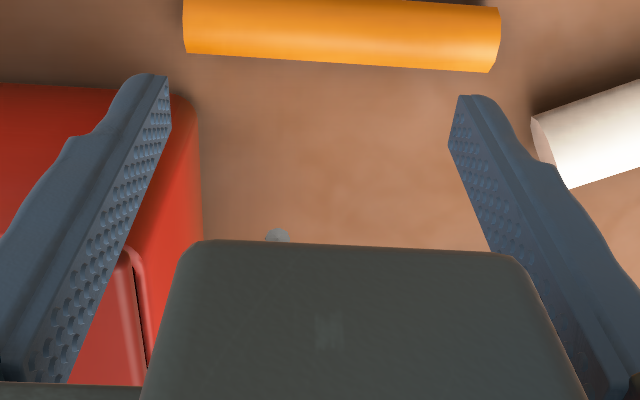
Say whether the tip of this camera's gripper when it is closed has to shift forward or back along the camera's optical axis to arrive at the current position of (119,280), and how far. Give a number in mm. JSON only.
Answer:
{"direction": "back", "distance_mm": 29}

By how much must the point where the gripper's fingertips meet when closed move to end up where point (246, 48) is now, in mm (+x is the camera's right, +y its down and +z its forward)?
(-22, -23, 19)

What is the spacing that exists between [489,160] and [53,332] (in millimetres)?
98

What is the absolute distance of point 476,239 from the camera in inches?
10.13

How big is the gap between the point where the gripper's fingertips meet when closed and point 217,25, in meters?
0.04

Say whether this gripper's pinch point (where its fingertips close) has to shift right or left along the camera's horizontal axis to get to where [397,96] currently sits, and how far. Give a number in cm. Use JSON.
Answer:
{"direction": "right", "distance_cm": 3.1}

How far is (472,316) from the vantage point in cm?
4.5

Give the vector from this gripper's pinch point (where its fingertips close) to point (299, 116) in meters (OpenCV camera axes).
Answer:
(-0.006, -0.006, 0.055)

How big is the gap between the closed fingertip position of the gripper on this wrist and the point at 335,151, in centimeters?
6.5

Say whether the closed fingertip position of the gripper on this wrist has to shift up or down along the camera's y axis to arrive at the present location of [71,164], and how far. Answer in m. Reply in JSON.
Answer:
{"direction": "down", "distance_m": 0.018}

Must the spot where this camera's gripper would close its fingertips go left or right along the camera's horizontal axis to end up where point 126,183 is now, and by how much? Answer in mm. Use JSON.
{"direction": "left", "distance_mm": 39}

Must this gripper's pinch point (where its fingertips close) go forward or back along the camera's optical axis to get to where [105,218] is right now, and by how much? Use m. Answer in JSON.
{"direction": "back", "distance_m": 0.059}

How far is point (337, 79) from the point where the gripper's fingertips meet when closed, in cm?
5.1

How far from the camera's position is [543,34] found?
0.673ft

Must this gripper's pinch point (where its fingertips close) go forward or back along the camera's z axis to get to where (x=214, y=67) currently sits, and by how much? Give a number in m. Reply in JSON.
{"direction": "forward", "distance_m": 0.043}

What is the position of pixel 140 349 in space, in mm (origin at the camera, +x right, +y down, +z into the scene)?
(-48, 40, 156)

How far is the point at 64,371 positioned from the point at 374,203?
0.17 meters

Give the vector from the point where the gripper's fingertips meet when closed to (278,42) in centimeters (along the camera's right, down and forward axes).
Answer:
(-1.1, -2.4, 1.6)

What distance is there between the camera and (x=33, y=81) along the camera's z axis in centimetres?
21.2

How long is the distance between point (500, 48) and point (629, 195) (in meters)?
0.09
